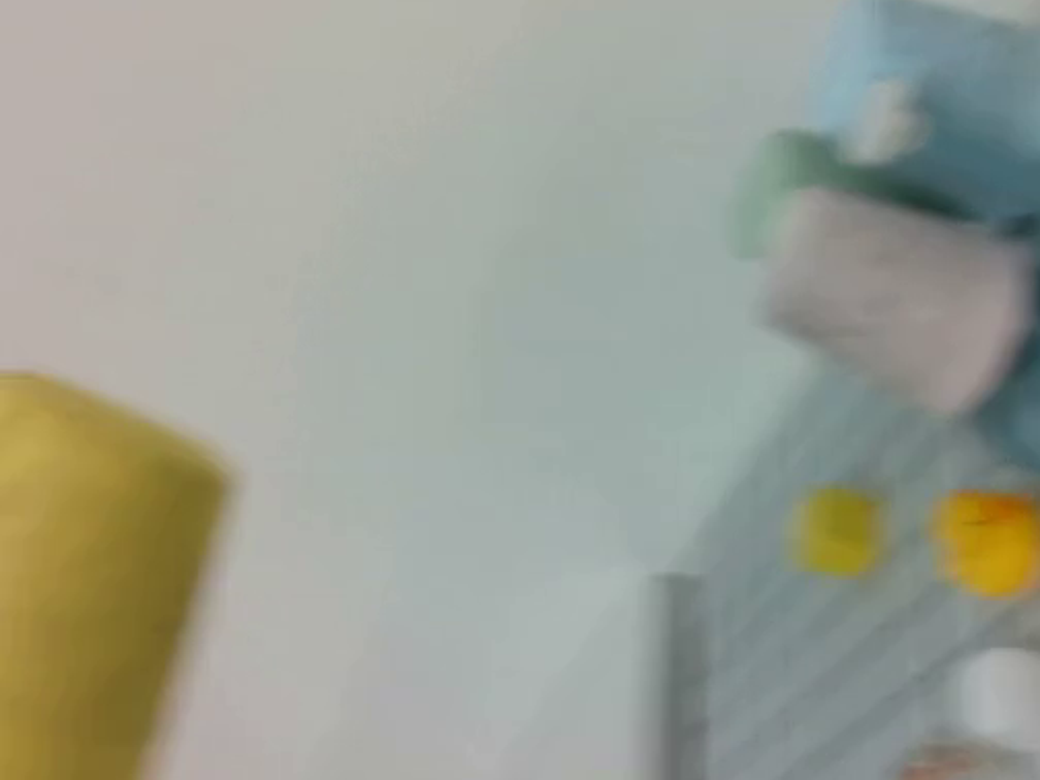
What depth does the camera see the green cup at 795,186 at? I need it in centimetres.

Around 45.8 centimetres.

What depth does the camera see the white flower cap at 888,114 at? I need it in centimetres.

Around 40.0 centimetres.

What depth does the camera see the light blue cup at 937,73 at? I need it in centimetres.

Around 41.0 centimetres.

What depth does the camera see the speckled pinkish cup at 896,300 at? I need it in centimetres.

Around 43.2 centimetres.

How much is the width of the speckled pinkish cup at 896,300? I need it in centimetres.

I'd say 5.9 centimetres.

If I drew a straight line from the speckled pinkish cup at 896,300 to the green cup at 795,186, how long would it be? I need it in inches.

They're about 2.4 inches apart.

